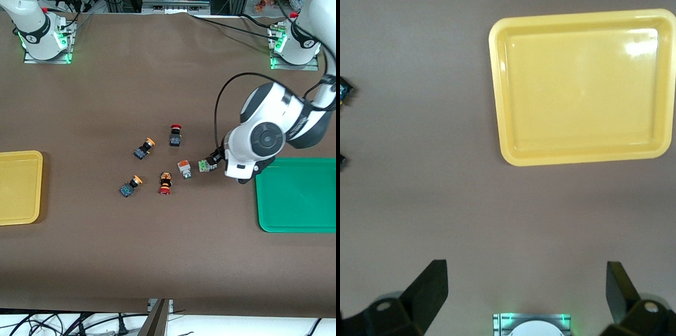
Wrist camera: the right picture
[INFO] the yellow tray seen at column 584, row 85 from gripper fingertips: 43 cm.
